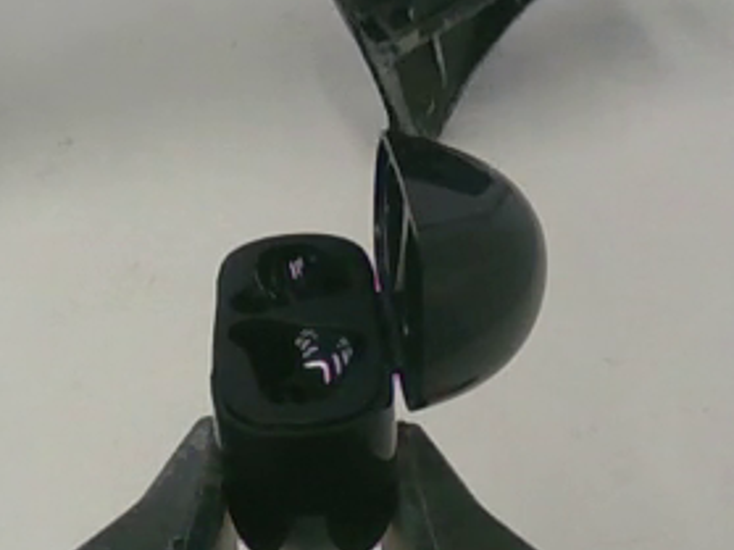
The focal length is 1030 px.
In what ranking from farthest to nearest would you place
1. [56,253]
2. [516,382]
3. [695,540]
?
[56,253], [516,382], [695,540]

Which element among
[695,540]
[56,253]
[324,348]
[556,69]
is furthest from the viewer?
[556,69]

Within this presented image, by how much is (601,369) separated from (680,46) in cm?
21.5

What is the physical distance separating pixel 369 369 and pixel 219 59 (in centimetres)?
43.8

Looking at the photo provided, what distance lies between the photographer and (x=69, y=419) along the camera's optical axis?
0.384 m

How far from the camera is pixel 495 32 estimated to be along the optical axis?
43.9 cm

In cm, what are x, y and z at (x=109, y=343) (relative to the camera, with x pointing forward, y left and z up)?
(40.8, 10.4, -2.8)

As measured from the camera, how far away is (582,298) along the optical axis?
1.379 ft

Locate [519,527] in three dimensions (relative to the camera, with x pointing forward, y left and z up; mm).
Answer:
(352, -52, -87)

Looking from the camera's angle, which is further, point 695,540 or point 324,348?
point 695,540

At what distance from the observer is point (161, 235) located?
44.7cm

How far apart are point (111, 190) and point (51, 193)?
0.092 feet

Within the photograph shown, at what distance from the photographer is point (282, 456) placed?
0.113m

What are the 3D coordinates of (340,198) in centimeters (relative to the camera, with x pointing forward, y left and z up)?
(46.0, 1.2, 3.4)

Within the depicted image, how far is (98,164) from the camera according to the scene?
18.80 inches

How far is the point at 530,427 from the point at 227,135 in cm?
20.9

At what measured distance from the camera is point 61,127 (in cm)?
49.7

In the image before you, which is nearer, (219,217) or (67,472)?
(67,472)

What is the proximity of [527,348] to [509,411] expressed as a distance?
0.104 ft

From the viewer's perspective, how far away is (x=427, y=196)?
0.375ft

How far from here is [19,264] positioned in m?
0.437

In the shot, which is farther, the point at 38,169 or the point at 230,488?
the point at 38,169

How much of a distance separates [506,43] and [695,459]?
9.90 inches
